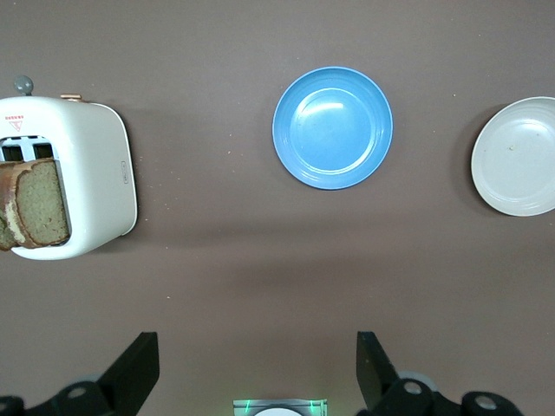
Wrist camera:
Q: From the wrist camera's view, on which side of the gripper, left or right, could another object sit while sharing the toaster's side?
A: left
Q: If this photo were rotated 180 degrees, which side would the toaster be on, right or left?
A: right
